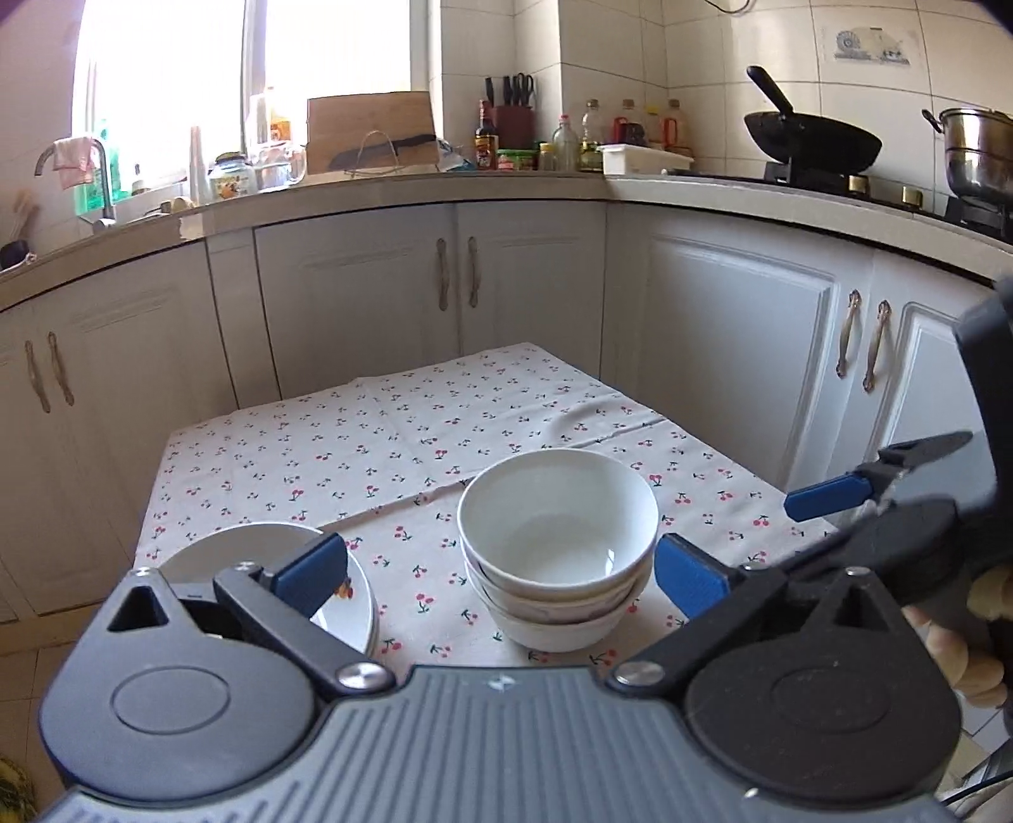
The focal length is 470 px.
Q: If someone slid the smaller white bowl at pixel (592,607) over to the cherry-print cloth at pixel (374,461), would it travel up or down in the frame?
A: up
Q: With the smaller white bowl at pixel (592,607) as the goal, is the required motion of the cherry-print cloth at pixel (374,461) to the left or to the right in the image?
A: right
Q: Which way along the image's horizontal axis does the large white bowl at pixel (554,524) need to go to meet the cherry-print cloth at pixel (374,461)? Reply with left or right.
A: left
Q: would the cherry-print cloth at pixel (374,461) travel farther from the camera or closer to it on its way to the smaller white bowl at pixel (592,607)?
A: closer
Q: Is a finger opening of 5.6 inches too small for the large white bowl at pixel (554,524)? True or false?
A: False
